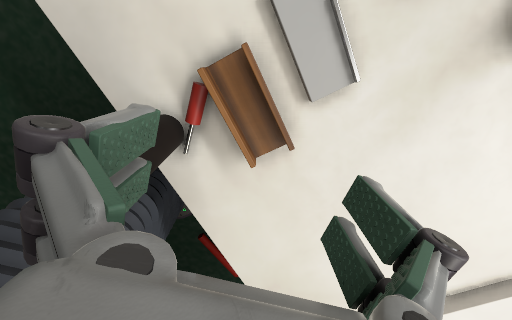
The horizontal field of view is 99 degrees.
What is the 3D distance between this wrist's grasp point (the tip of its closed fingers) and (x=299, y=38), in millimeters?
303

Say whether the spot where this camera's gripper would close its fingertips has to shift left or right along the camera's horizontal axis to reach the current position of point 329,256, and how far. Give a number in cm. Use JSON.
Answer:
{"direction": "right", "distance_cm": 4.6}

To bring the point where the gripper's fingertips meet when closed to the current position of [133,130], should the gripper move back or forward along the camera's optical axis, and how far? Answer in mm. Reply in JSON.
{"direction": "back", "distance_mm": 40}

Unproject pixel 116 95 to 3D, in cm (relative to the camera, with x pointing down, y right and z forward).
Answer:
(-11.7, -25.4, 40.0)

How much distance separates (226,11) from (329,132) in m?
0.273

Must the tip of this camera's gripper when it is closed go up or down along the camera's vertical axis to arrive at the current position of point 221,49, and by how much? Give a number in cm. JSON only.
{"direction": "up", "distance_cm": 19.9}

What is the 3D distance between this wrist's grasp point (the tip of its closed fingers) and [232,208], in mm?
383

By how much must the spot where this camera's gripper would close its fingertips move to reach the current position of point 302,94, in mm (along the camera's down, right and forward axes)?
(-131, 87, 268)

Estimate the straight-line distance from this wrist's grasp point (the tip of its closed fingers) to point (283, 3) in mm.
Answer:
316

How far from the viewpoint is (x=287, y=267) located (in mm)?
568

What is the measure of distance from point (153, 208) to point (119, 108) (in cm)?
34.6

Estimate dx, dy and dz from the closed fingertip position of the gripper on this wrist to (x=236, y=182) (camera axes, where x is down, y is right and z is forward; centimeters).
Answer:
(3.5, -3.9, 34.1)

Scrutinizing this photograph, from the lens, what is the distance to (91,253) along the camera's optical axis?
0.113 feet

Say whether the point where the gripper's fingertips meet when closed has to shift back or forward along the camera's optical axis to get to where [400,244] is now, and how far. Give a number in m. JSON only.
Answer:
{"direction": "back", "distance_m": 0.041}

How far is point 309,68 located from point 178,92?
23.2cm

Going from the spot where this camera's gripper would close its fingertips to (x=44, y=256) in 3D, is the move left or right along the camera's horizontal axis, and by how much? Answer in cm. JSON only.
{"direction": "left", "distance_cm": 6.0}

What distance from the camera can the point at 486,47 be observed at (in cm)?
36.4

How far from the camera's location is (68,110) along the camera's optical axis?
126.1cm

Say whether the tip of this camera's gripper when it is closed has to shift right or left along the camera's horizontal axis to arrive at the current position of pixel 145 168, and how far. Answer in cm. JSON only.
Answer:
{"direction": "left", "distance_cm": 5.6}

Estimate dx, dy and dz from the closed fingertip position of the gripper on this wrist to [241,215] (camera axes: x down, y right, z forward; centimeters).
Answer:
(11.4, -3.0, 37.5)
